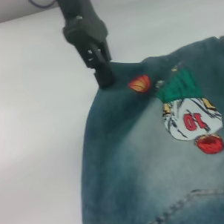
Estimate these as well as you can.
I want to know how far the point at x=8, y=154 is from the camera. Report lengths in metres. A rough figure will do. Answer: The point at x=8, y=154 appears at a camera distance of 0.48m.
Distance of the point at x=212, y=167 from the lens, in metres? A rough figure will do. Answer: Looking through the camera, the point at x=212, y=167 is about 0.39m away.
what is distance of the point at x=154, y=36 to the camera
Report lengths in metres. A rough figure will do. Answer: The picture puts the point at x=154, y=36 at a depth of 0.63m.
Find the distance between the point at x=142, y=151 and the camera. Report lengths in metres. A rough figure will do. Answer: From the viewpoint of this photo, the point at x=142, y=151 is 0.43m away.
